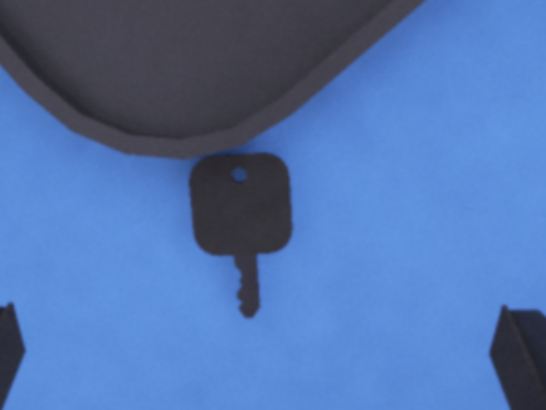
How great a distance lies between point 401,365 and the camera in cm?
19.5

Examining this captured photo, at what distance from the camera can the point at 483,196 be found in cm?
18.7

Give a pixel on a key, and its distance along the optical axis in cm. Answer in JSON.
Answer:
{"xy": [242, 214], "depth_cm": 18.6}

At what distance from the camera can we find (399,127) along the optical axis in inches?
7.28

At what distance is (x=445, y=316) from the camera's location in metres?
0.193

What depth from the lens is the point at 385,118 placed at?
0.606 ft

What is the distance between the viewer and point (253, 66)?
7.09 inches

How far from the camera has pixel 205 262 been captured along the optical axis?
192mm

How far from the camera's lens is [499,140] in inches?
7.28
